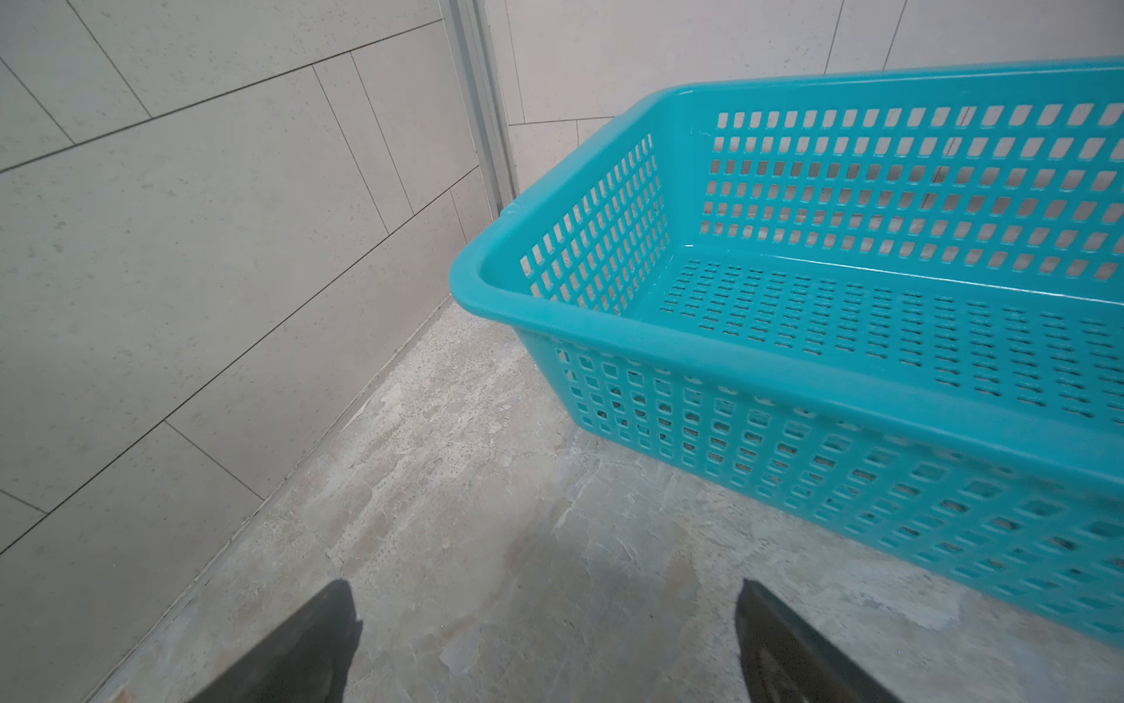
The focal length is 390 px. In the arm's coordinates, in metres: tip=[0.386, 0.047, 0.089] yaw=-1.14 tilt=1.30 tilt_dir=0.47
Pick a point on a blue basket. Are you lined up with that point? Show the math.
Blue basket: at (805, 284)
Where the gripper would land if lowered straight down: (579, 674)
Offset right in the image ≈ 0.172 m
Offset up in the image ≈ 0.199 m
Image right, in the arm's axes = (cos(yaw), sin(yaw)) = (cos(-1.14), sin(-1.14)) = (0.418, -0.909)
Image up, in the arm's axes = (-sin(yaw), cos(yaw)) = (0.909, 0.418)
Move = offset right × image right + offset up × image up = 0.172 × (0.418, -0.909) + 0.199 × (0.909, 0.418) = (0.253, -0.073) m
Goal = tip + move = (0.386, 0.047) + (0.253, -0.073) = (0.639, -0.026) m
Length of the move = √(0.253² + (-0.073)²) = 0.263 m
Lined up (within 0.02 m)? 0.263 ≥ 0.02, so no
